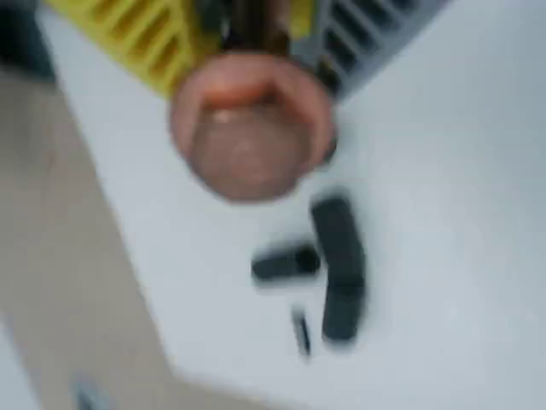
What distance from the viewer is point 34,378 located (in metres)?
0.22

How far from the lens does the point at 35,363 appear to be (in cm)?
22.4

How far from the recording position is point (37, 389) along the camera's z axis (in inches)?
8.53

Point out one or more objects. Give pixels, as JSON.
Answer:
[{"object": "bolt", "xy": [249, 128]}]
